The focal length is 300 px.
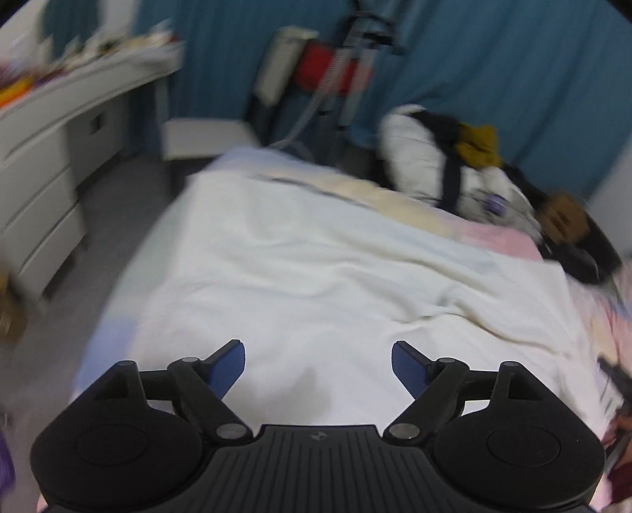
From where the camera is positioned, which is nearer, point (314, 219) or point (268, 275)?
point (268, 275)

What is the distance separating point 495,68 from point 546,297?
4.249ft

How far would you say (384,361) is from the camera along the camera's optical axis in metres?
0.34

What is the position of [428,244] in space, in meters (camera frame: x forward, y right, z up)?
(0.471, 0.187, 0.051)

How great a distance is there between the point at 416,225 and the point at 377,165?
84.9 cm

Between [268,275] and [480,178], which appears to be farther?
[480,178]

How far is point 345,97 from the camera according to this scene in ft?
4.15

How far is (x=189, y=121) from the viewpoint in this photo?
1162 millimetres

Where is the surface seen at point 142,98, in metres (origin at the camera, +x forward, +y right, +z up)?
(1.313, -1.076, 1.079)

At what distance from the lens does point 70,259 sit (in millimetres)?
950

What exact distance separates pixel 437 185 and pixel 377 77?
0.69 meters

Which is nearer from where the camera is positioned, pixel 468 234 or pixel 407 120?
pixel 468 234

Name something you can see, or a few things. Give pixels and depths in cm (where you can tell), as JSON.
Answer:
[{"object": "white cloth", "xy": [316, 268], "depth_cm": 36.9}, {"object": "white dresser", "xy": [43, 190]}, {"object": "bed", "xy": [118, 336], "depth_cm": 26.9}]

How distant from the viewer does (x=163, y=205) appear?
4.353ft

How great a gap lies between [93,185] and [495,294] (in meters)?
1.91

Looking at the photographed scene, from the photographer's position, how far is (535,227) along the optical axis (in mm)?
1197

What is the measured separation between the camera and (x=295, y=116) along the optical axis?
1402 millimetres

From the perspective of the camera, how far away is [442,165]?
1.09m
